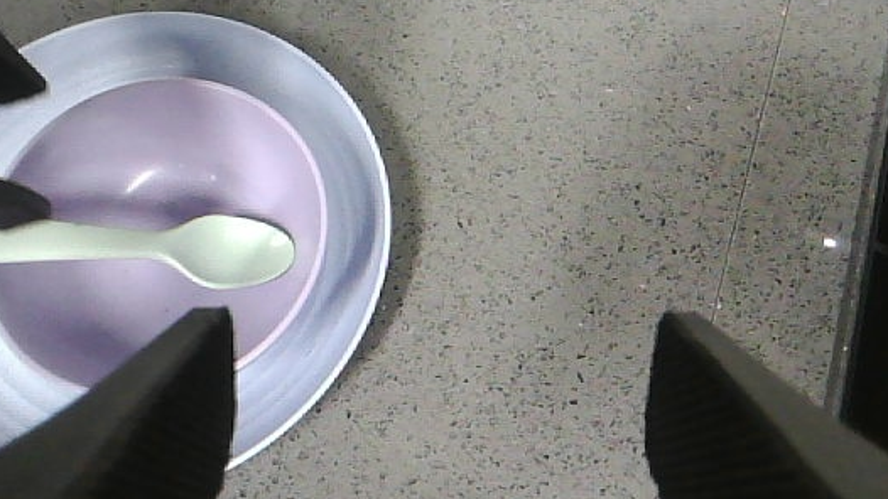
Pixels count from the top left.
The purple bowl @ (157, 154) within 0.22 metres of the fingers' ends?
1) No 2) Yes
1) No
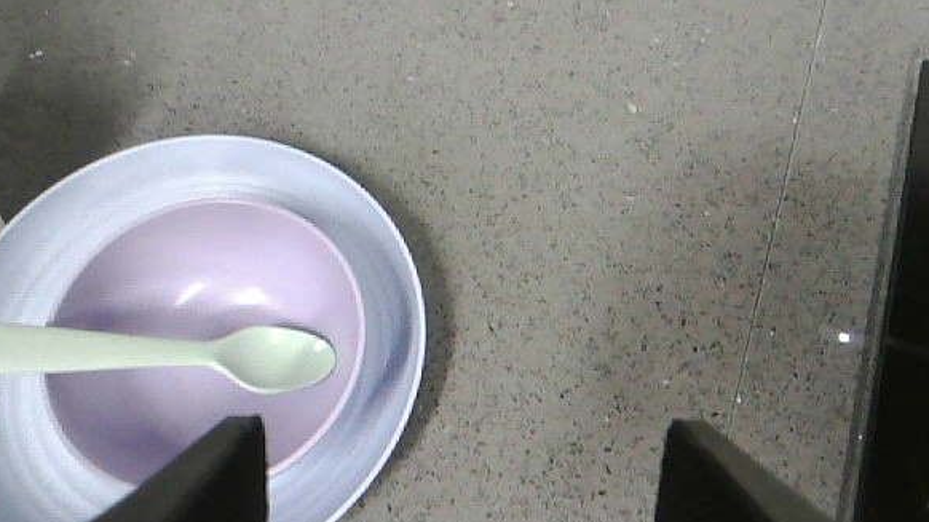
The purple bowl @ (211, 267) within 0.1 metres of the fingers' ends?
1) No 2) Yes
1) No
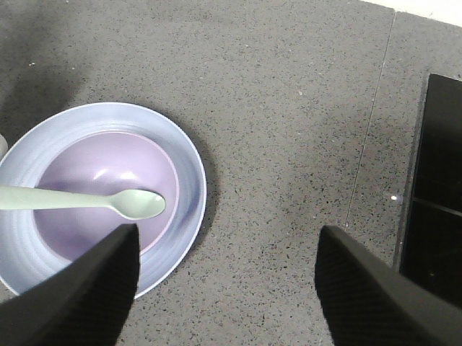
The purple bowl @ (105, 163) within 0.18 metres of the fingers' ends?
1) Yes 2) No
2) No
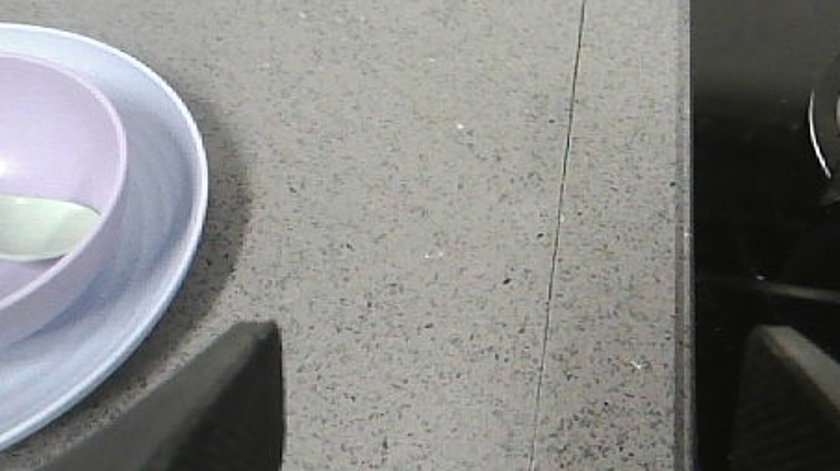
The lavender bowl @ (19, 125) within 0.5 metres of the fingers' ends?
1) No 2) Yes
2) Yes
